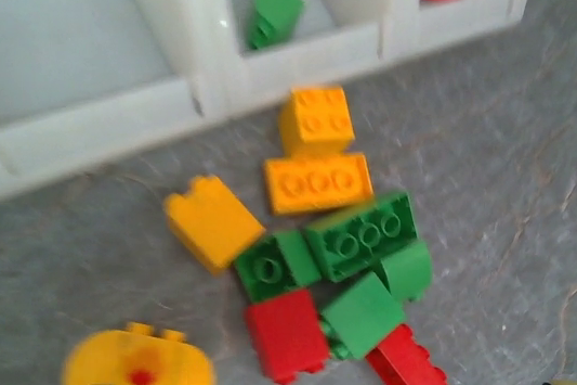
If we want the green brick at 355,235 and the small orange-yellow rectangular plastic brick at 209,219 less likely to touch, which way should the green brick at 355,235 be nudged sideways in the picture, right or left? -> Right.
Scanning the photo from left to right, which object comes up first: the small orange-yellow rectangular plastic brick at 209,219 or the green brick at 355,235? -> The small orange-yellow rectangular plastic brick.
